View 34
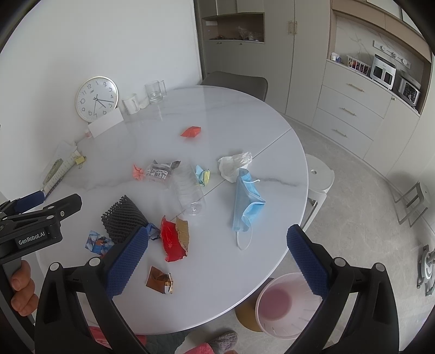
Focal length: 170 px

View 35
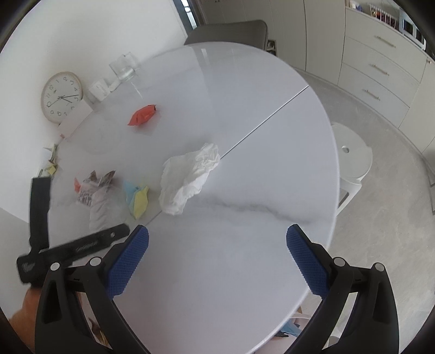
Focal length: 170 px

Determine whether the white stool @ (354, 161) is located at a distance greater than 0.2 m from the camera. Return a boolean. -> True
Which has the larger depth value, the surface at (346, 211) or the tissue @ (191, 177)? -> The surface at (346, 211) is deeper.
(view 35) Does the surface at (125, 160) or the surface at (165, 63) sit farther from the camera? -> The surface at (165, 63) is the farther one.
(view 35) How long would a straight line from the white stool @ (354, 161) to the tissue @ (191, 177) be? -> Roughly 0.626 m.
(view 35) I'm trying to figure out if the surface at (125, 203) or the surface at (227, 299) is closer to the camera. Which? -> The surface at (227, 299).
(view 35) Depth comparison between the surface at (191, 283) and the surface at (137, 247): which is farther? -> I'd go with the surface at (191, 283).
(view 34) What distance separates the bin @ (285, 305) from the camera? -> 0.498 m.
